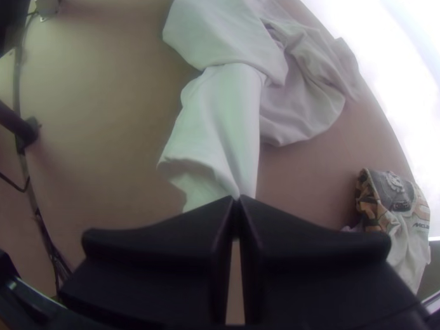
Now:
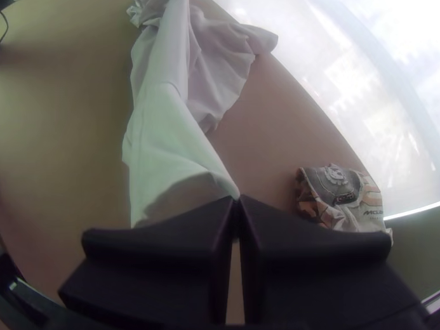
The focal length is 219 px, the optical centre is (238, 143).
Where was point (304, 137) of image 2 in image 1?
[369, 139]
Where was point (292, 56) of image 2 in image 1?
[359, 59]
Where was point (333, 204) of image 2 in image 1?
[390, 209]
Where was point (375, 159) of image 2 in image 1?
[421, 177]
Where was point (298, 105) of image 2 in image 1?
[366, 107]
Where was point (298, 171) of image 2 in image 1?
[362, 171]
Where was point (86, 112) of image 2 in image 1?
[158, 72]
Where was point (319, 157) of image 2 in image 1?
[379, 162]
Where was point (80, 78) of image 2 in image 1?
[155, 38]
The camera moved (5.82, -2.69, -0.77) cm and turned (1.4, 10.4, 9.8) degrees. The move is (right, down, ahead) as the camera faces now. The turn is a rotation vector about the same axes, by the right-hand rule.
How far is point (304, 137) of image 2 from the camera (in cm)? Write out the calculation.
In image 1: (369, 139)
Lens distortion: too large to triangulate
Estimated depth ≈ 49.6 cm
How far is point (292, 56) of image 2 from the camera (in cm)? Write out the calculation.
In image 1: (359, 59)
Lens distortion: too large to triangulate
Estimated depth ≈ 76.4 cm
